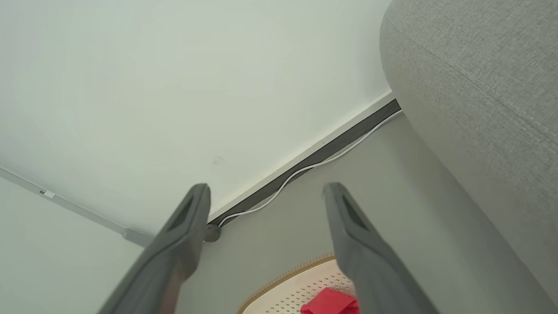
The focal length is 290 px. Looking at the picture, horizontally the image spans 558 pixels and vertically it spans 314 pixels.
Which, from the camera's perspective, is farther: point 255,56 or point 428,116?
point 255,56

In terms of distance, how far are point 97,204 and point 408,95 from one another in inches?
31.11

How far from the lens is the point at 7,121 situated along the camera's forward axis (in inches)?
22.85

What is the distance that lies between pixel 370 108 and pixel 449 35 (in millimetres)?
397

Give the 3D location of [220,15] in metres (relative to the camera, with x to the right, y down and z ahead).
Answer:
(-0.102, -0.250, 0.514)

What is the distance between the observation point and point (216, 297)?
0.707 m

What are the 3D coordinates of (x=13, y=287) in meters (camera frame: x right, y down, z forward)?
(-0.550, 0.272, 0.541)

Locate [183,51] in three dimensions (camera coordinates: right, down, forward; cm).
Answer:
(-18.1, -19.9, 54.5)

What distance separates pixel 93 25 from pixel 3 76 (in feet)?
0.739

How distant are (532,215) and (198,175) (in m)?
0.660

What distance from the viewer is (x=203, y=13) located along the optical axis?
50.9 centimetres

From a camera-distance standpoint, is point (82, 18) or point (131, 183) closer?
point (82, 18)

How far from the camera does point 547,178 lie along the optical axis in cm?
17.8

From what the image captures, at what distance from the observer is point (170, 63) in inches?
21.90

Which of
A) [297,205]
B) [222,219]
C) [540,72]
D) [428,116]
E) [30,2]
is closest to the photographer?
[540,72]

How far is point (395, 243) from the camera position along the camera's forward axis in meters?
0.504

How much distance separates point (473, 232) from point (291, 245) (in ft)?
1.127

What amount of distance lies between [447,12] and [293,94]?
37.3 cm

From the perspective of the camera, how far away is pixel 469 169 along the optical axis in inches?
10.89

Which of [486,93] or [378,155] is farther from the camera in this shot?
[378,155]

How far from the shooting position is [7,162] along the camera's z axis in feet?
2.103

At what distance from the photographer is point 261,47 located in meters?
0.560

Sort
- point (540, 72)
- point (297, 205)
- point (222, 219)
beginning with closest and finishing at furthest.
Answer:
point (540, 72), point (297, 205), point (222, 219)
